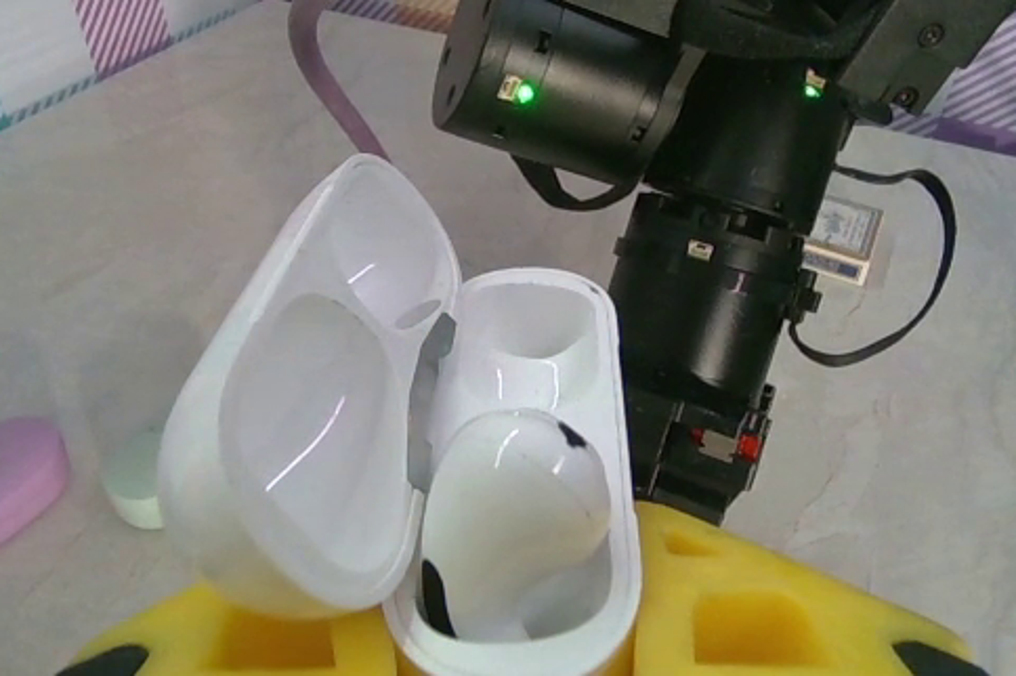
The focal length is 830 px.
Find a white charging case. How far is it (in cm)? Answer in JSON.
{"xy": [297, 433], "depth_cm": 6.6}
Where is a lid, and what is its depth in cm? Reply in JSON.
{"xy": [328, 326], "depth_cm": 7.7}
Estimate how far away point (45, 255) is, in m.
0.479
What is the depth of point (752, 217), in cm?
24.4
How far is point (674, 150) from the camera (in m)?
0.249
